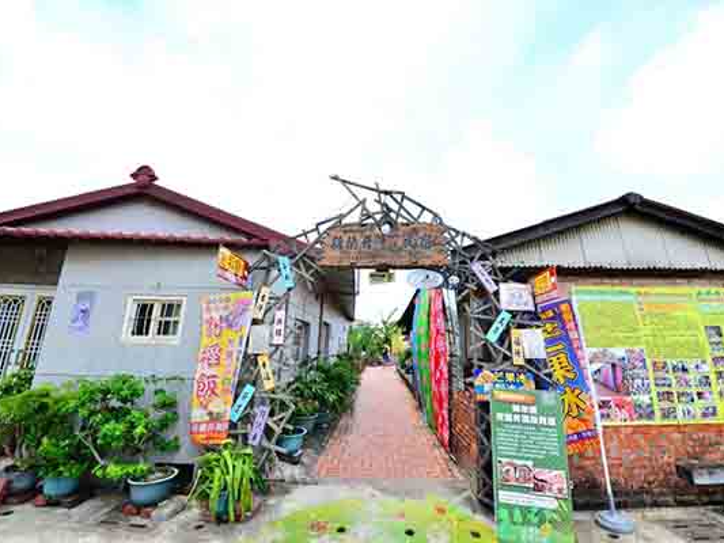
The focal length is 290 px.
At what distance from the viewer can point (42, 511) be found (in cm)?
362

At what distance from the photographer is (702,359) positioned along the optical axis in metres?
3.49

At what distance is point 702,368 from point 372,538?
14.8 feet

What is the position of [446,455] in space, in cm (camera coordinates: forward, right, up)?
(495, 148, -320)

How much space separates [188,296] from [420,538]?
4270 millimetres

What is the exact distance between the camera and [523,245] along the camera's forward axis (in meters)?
4.42

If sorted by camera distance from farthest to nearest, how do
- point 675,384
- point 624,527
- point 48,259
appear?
point 48,259
point 675,384
point 624,527

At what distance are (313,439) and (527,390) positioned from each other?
4.28 meters

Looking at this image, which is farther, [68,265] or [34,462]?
[68,265]

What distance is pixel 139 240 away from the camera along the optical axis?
4.56 meters

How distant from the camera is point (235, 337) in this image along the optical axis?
4.04m

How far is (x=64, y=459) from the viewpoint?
3.68 meters

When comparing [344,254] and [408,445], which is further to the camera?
[408,445]

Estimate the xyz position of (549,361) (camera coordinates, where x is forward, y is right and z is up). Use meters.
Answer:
(3.57, 2.40, -1.16)

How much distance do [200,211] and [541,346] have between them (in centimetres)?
546

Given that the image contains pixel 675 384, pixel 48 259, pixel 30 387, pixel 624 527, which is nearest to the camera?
pixel 624 527

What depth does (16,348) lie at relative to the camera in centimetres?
516

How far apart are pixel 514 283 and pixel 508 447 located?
6.15 ft

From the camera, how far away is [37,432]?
3.73 m

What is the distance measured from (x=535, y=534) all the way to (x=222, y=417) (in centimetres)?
373

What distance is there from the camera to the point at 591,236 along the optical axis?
14.7 feet

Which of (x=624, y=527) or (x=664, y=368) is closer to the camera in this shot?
(x=624, y=527)

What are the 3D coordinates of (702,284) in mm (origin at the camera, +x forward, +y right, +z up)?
(3669, 4620, -182)
